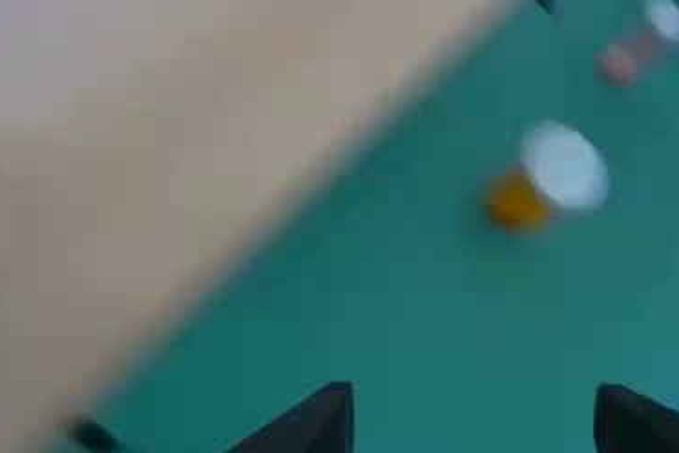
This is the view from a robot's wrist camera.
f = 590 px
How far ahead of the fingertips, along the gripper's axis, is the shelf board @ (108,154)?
219 millimetres.
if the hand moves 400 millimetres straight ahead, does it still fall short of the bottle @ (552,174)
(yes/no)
No.
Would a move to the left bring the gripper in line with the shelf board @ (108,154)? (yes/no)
Yes.
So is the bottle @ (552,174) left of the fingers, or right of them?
Right.
